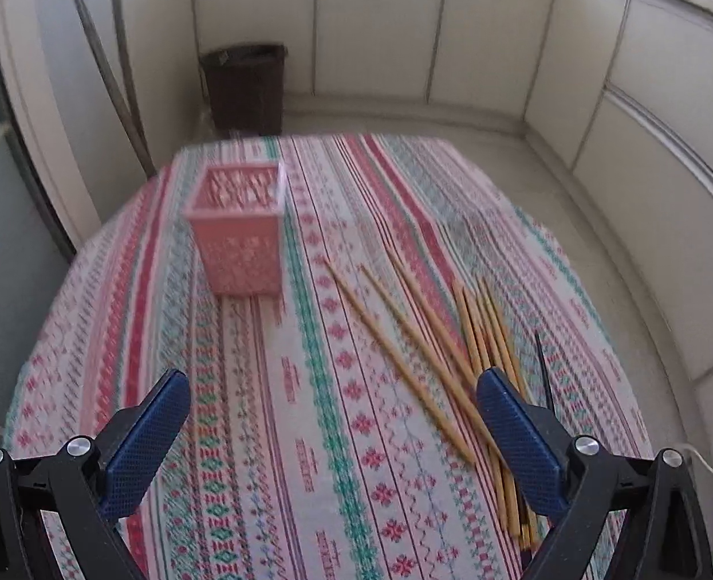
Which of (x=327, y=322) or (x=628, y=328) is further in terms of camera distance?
(x=628, y=328)

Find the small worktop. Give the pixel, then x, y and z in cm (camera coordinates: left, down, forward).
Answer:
(325,474), at (2.1, 13.1, 22.6)

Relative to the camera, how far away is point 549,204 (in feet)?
3.113

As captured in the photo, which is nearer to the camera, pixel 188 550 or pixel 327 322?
pixel 188 550

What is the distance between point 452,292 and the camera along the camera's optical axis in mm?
344

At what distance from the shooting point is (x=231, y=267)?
0.929ft

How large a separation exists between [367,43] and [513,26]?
52.8 centimetres

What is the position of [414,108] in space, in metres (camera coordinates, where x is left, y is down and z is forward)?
(-0.221, -0.655, 1.155)

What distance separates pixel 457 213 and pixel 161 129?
81.8 centimetres

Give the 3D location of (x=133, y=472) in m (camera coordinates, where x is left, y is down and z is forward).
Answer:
(0.054, 0.046, 0.066)

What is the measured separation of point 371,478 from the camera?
0.227 metres

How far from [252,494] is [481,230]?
36.2 centimetres

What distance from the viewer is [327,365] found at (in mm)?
282

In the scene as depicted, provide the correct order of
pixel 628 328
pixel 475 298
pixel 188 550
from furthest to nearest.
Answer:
pixel 628 328 > pixel 475 298 > pixel 188 550

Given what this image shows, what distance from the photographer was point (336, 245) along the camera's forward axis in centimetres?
36.9

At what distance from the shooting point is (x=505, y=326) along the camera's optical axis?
0.318 meters

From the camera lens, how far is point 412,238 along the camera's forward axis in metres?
0.383

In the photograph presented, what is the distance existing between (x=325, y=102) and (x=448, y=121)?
46.3cm
